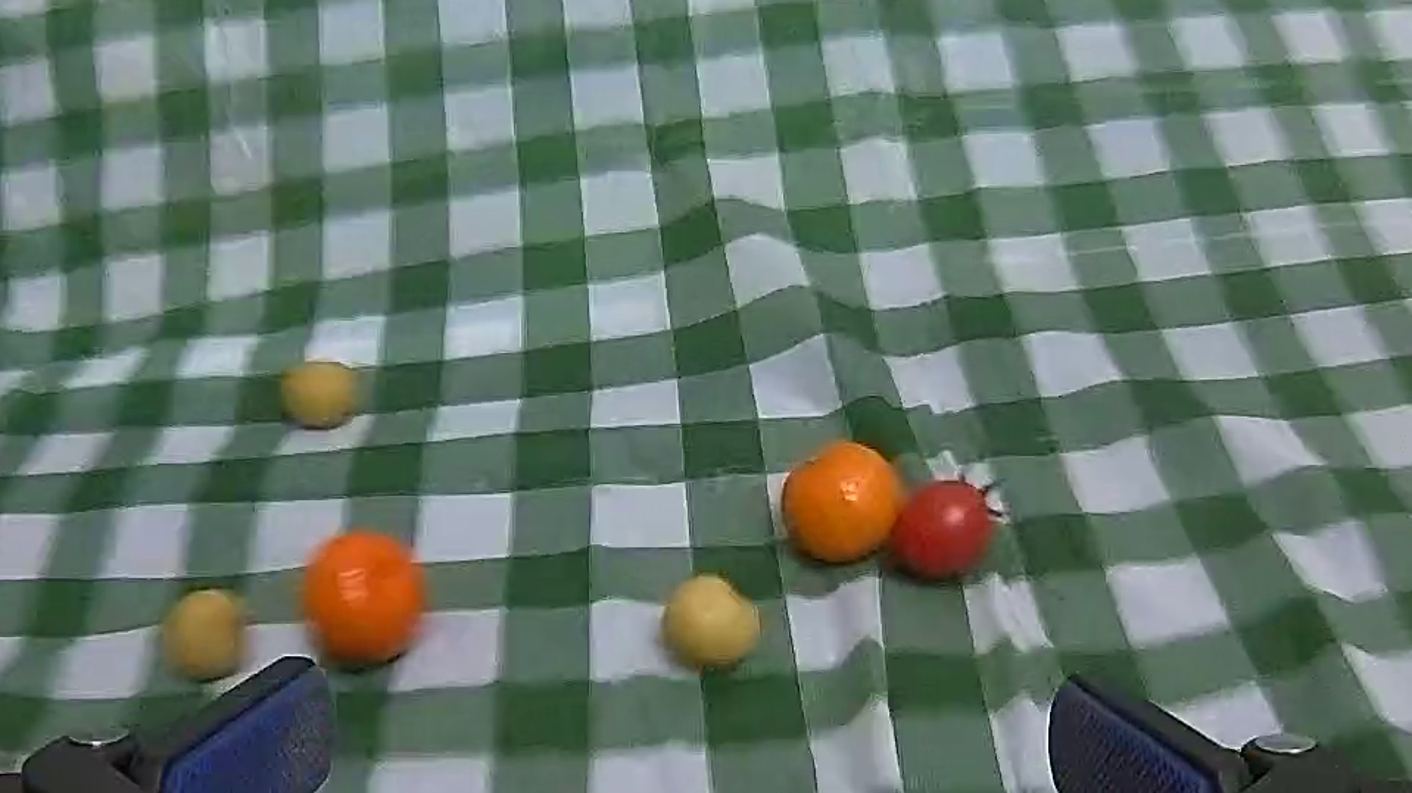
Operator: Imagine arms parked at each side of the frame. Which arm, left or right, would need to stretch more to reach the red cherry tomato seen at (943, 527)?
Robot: left
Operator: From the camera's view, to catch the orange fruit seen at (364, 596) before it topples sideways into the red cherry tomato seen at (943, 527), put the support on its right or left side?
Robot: right
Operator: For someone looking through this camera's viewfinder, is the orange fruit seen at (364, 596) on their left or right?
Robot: left
